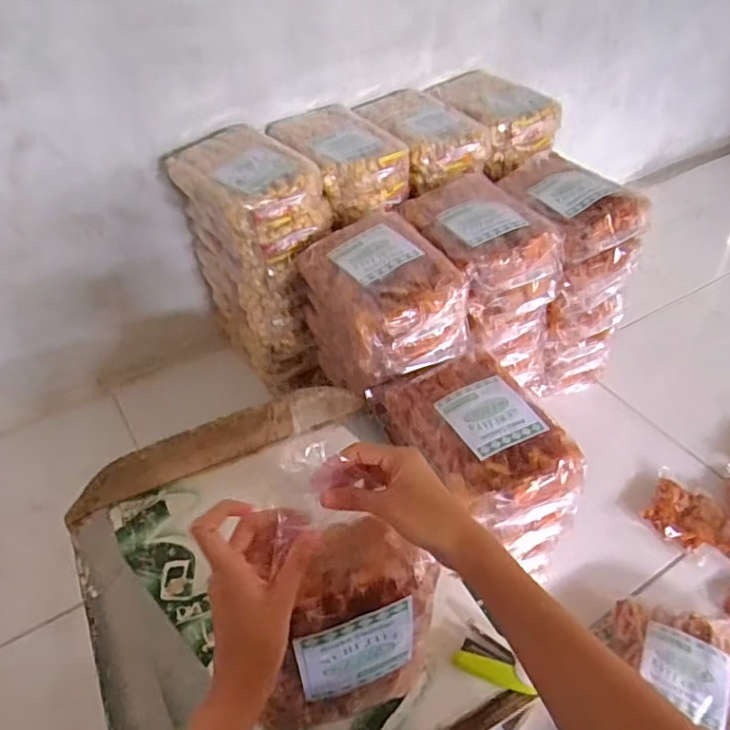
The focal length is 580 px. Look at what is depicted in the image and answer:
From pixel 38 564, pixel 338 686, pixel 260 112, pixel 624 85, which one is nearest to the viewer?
pixel 338 686

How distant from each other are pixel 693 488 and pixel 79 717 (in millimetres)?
934

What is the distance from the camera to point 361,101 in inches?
42.50

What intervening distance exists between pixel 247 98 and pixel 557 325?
0.63 metres

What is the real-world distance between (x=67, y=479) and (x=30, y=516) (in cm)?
7.7

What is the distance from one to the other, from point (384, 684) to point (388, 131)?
31.33 inches

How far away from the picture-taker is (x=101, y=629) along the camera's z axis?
1.949 ft

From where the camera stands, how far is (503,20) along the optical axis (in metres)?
1.23

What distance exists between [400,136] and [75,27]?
48.0cm

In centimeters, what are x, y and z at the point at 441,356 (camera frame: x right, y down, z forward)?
(10.0, -1.1, 75.5)

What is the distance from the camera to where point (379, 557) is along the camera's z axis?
1.452 ft

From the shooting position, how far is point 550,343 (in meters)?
0.98

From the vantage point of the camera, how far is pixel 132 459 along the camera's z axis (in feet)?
2.19

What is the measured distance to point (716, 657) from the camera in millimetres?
696

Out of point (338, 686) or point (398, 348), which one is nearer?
point (338, 686)

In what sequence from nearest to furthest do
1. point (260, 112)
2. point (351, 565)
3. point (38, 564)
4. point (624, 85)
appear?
point (351, 565) < point (38, 564) < point (260, 112) < point (624, 85)

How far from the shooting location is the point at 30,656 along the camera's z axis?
72.9 cm

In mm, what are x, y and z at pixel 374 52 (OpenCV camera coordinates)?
(18, -562, 1041)

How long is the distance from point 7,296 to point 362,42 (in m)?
0.73

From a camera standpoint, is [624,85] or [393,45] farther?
[624,85]

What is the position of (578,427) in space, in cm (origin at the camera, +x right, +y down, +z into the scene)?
(38.1, 11.1, 103.3)

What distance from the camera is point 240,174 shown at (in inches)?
32.86

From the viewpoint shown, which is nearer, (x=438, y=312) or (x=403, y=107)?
(x=438, y=312)
